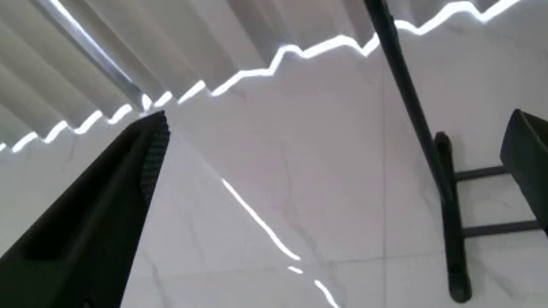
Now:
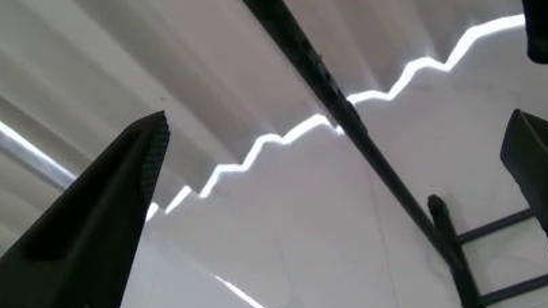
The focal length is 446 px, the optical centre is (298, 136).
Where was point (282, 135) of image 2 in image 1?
[304, 48]
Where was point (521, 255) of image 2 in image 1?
[509, 202]
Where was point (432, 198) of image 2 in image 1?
[439, 135]
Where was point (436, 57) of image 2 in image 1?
[476, 5]
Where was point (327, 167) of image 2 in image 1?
[345, 88]
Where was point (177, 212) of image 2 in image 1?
[190, 104]
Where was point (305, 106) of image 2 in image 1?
[332, 25]
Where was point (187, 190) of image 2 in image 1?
[202, 85]
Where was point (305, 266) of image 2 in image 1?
[306, 174]
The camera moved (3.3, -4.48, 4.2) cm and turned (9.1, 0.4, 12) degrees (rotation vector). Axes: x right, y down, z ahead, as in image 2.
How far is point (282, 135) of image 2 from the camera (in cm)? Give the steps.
Same point in image 1: (304, 48)
Lens distortion: small
Corrected for the turn = (304, 48) rotated by (-9.1, -0.4, -12) degrees = (290, 120)
Disparity in y = 120 - 135 = -15 px
Pixels from centre = 120 - 136 = -16 px
Depth = (focal length × move down - pixels from centre × move ahead) / disparity = (446 × (-4.48) - (-16) × 4.2) / (-15) = (-1998.08 - (-67.2)) / (-15) = -1930.88 / (-15) = 128.7 cm
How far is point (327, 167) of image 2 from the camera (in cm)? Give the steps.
Same point in image 1: (345, 88)
Lens distortion: small
Corrected for the turn = (345, 88) rotated by (-9.1, -0.4, -12) degrees = (338, 150)
Disparity in y = 150 - 167 = -17 px
Pixels from centre = 150 - 136 = 14 px
Depth = (focal length × move down - pixels from centre × move ahead) / disparity = (446 × (-4.48) - 14 × 4.2) / (-17) = (-1998.08 - 58.8) / (-17) = -2056.88 / (-17) = 121.0 cm
